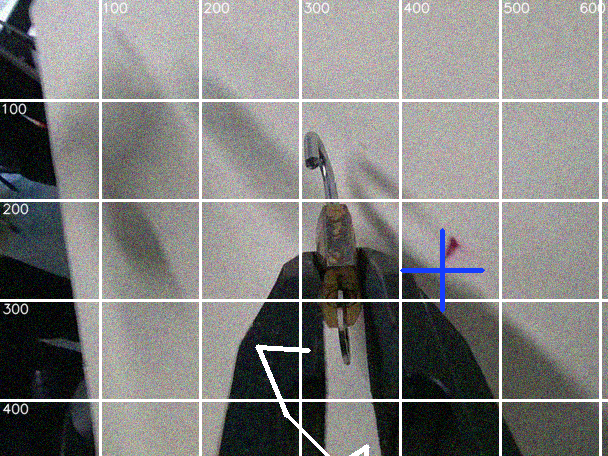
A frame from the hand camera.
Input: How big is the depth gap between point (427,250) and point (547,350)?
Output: 2.4 cm, approximately.
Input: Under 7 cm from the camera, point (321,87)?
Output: No.
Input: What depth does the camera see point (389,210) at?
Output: That's 12.3 cm.
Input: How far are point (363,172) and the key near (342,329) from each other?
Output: Approximately 6.0 cm.
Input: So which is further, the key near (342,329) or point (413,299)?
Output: The key near (342,329) lies farther out.
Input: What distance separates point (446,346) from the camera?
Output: 6.5 cm or so.
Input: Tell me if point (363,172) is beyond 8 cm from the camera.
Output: Yes.
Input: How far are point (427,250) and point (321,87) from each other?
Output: The distance is about 8.4 cm.
